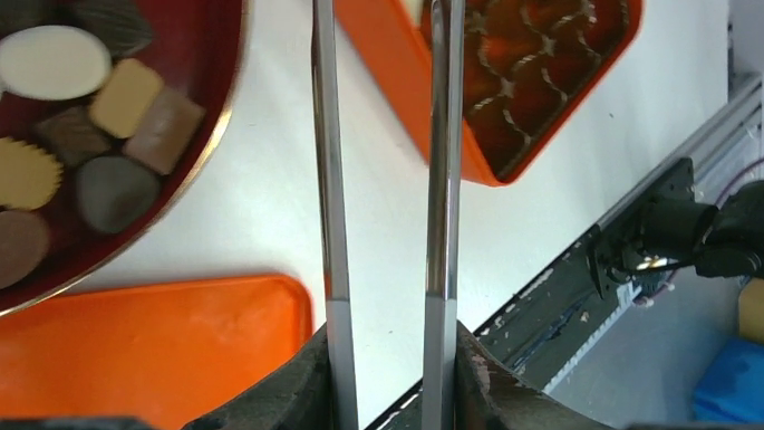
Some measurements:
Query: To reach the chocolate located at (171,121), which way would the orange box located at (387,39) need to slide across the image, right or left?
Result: left
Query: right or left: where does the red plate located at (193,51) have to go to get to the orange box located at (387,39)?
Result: right
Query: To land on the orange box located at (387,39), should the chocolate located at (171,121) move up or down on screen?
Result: up
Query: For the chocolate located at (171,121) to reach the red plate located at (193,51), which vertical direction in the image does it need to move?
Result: up
